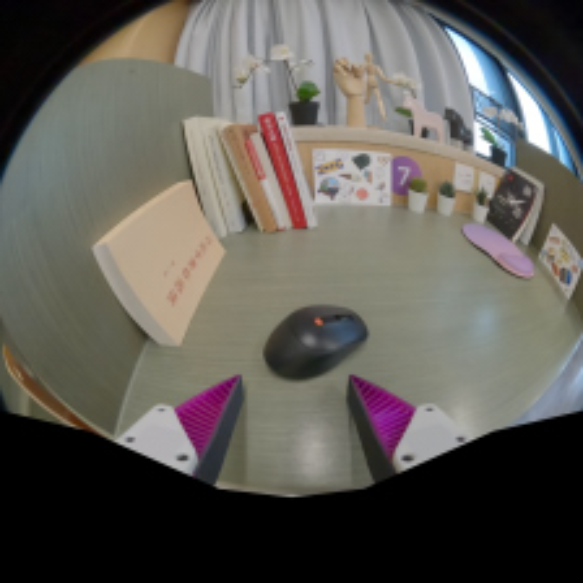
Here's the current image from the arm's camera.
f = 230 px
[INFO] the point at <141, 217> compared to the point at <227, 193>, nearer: the point at <141, 217>
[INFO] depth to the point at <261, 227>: 448 mm
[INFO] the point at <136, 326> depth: 231 mm
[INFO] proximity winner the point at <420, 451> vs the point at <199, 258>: the point at <420, 451>
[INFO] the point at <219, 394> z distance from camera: 127 mm
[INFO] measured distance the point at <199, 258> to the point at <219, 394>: 246 mm
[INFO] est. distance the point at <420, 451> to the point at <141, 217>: 305 mm
